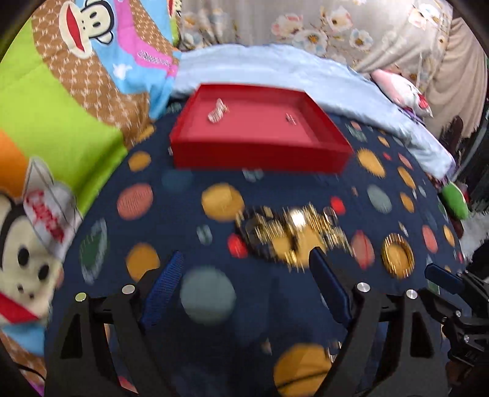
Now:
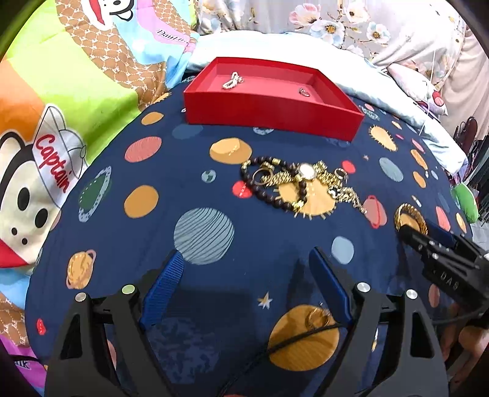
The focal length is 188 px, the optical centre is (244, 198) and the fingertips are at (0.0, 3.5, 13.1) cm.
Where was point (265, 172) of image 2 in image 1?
[259, 228]
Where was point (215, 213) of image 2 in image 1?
[215, 275]
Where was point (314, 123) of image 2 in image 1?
[304, 162]
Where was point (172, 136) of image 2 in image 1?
[163, 186]
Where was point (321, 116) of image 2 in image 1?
[310, 156]
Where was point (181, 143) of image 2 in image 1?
[173, 199]
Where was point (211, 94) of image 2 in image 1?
[199, 143]
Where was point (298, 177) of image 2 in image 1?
[291, 230]
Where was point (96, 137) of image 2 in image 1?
[85, 184]
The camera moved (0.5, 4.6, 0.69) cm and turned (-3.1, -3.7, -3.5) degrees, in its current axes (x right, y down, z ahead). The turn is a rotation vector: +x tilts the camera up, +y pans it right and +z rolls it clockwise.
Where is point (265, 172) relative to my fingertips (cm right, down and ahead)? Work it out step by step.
In image 1: (259, 228)
Lens distortion: small
With the camera's turn undone = (259, 228) rotated by (3.1, 3.7, 3.5) degrees = (270, 219)
Disparity in y = 219 - 172 = 47 px
Pixels from centre = 219 - 198 = 21 px
Depth = (focal length × move down - pixels from centre × move ahead) / disparity = (188 × 4.6 - 21 × 0.69) / 47 = (864.8 - 14.49) / 47 = 850.31 / 47 = 18.1 cm
Right of the camera = (x - centre x) × depth / focal length = (265 - 244) × 18.1 / 188 = 2.0 cm
Down from the camera = (y - centre y) × depth / focal length = (172 - 198) × 18.1 / 188 = -2.5 cm
From the fingertips = (right, down, depth) - fingertips = (2.0, -2.5, 18.1) - (0.0, 3.5, 13.1) = (2.0, -6.0, 5.0) cm
Between the fingers? no
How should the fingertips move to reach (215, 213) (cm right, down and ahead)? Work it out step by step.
In image 1: (215, 275)
Lens distortion: too large to triangulate
Estimated depth ≈ 15.5 cm
Right of the camera = (x - centre x) × depth / focal length = (215 - 244) × 15.5 / 188 = -2.4 cm
Down from the camera = (y - centre y) × depth / focal length = (213 - 198) × 15.5 / 188 = 1.2 cm
From the fingertips = (right, down, depth) - fingertips = (-2.4, 1.2, 15.5) - (0.0, 3.5, 13.1) = (-2.4, -2.3, 2.4) cm
Between the fingers? no
